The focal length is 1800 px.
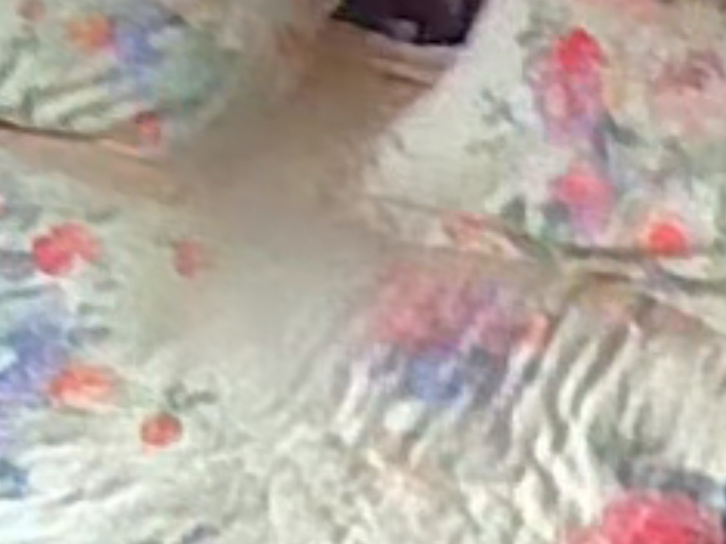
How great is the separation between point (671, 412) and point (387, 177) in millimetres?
628

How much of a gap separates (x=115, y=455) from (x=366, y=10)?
0.939 metres

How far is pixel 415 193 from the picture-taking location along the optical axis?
1.915 m

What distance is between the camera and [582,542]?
1.331 meters

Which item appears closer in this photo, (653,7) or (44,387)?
(44,387)

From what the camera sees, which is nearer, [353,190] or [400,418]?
[400,418]

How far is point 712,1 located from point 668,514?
2.358 ft

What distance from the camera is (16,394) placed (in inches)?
56.91

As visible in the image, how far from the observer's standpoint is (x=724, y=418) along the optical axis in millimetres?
1390

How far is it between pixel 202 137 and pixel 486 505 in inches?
29.20

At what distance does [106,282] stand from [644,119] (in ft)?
1.941

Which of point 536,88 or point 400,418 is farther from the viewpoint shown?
point 536,88

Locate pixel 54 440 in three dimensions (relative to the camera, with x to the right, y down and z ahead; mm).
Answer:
(-244, 133, 1420)

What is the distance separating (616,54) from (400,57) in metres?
0.357

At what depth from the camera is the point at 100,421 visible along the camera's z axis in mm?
1428

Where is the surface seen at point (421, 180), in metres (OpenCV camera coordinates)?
(0.063, -0.097, 1.922)

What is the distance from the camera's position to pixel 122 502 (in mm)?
1373

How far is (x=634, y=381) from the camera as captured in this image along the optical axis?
4.669 ft

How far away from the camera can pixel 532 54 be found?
1.881 m

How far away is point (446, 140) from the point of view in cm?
191.7

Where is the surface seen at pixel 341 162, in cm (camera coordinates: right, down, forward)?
(-2.3, -11.9, 196.2)
